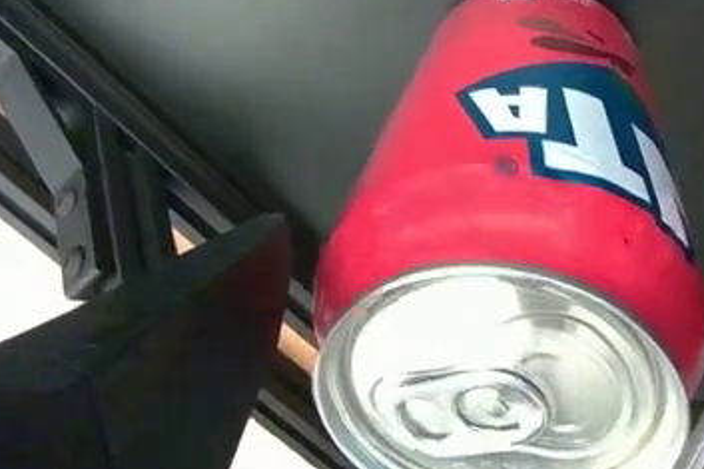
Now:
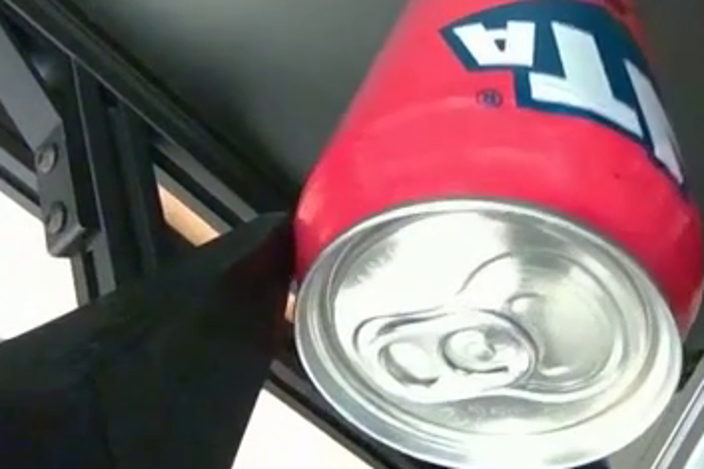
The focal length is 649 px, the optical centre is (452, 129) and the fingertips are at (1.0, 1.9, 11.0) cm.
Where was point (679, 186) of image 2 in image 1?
[684, 250]
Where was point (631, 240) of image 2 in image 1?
[638, 304]
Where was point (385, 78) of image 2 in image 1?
[406, 143]
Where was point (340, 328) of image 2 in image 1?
[357, 384]
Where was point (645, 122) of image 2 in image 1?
[652, 187]
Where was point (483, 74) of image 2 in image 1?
[499, 141]
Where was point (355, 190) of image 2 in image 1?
[376, 254]
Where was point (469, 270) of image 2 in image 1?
[483, 330]
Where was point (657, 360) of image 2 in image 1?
[664, 417]
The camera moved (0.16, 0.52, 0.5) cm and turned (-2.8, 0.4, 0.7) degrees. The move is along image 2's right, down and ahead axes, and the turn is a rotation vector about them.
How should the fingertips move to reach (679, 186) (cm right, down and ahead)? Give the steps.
In image 1: (684, 250)
Lens distortion: small
With the camera's turn undone = (684, 250) rotated by (2.8, -0.4, -0.7) degrees = (678, 214)
Shift in y = 214 - 186 = 28 px
Pixels from centre = 214 - 129 = 85 px
Depth = (focal length * move down - pixels from centre * move ahead) / shift = (649 * 0.52 - 85 * 0.5) / 28 = (337.48 - 42.5) / 28 = 294.98 / 28 = 10.5 cm
Right of the camera = (x - centre x) * depth / focal length = (679 - 452) * 10.5 / 649 = 3.7 cm
Down from the camera = (y - centre y) * depth / focal length = (186 - 129) * 10.5 / 649 = 0.9 cm
From the fingertips = (right, down, depth) - fingertips = (3.7, 0.9, 10.5) - (1.0, 1.9, 11.0) = (2.7, -1.0, -0.5) cm
Would the fingertips close on that exact spot? maybe
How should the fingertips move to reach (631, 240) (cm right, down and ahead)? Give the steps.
In image 1: (638, 304)
Lens distortion: small
With the camera's turn undone = (638, 304) rotated by (2.8, -0.4, -0.7) degrees = (633, 268)
Shift in y = 268 - 240 = 28 px
Pixels from centre = 268 - 129 = 139 px
Depth = (focal length * move down - pixels from centre * move ahead) / shift = (649 * 0.52 - 139 * 0.5) / 28 = (337.48 - 69.5) / 28 = 267.98 / 28 = 9.6 cm
Right of the camera = (x - centre x) * depth / focal length = (631 - 452) * 9.6 / 649 = 2.6 cm
Down from the camera = (y - centre y) * depth / focal length = (240 - 129) * 9.6 / 649 = 1.6 cm
From the fingertips = (right, down, depth) - fingertips = (2.6, 1.6, 9.6) - (1.0, 1.9, 11.0) = (1.6, -0.3, -1.4) cm
Would the fingertips close on that exact spot? yes
